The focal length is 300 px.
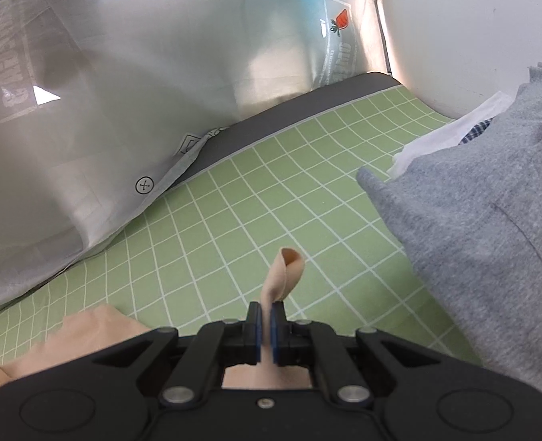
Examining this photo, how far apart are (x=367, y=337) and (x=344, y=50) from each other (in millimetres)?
507

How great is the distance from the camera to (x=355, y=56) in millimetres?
470

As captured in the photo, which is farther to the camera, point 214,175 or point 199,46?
point 214,175

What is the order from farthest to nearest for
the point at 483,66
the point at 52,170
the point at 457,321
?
1. the point at 483,66
2. the point at 52,170
3. the point at 457,321

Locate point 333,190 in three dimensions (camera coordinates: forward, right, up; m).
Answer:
(0.365, 0.077, 0.037)

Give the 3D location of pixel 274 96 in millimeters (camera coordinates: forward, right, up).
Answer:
(452, 5, 200)

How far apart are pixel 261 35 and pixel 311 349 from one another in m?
0.41

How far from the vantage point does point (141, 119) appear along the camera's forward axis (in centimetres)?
34.3

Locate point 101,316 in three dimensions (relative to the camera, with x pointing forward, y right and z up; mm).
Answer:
(290, -195, -108)

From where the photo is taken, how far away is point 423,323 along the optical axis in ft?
0.69

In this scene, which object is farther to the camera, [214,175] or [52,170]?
[214,175]

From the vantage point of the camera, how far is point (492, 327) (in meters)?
0.11

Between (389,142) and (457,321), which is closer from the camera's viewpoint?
(457,321)

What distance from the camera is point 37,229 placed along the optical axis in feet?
1.07

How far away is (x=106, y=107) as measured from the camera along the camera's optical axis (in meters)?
0.29

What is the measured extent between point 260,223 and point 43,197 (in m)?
0.29

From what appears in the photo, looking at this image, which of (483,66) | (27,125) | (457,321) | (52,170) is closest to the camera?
(457,321)

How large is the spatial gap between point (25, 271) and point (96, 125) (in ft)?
0.85

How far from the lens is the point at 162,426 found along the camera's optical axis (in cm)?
4.3

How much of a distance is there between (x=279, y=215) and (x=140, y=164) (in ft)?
0.72

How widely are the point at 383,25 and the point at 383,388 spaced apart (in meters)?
0.61

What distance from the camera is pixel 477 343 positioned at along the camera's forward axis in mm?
109

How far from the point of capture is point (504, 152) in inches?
5.81
